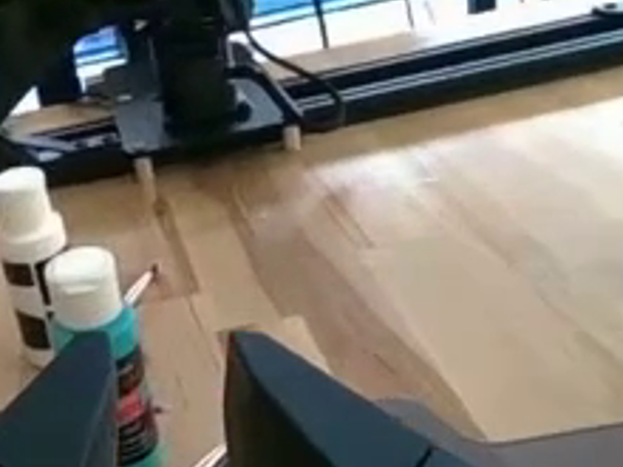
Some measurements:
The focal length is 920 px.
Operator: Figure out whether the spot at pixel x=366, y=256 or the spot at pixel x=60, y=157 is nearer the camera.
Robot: The spot at pixel x=366, y=256.
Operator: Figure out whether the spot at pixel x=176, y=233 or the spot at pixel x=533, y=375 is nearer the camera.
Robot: The spot at pixel x=533, y=375.
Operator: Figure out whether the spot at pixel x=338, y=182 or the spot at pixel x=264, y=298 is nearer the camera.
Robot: The spot at pixel x=264, y=298.
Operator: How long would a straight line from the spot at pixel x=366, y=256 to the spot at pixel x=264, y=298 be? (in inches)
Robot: 2.6 inches.
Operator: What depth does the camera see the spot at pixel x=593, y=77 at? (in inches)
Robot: 28.4 inches.
